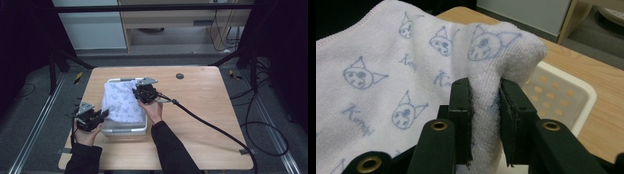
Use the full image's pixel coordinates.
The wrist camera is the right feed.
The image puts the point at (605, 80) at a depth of 0.316 m.
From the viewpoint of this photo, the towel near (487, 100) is 0.092 m away.
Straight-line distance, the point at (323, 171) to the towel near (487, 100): 0.100 m.
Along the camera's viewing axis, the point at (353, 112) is 0.126 m out.
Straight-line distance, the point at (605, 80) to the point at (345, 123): 0.354 m.
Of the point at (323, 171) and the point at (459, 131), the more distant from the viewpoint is the point at (323, 171).
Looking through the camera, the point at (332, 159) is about 0.112 m away.
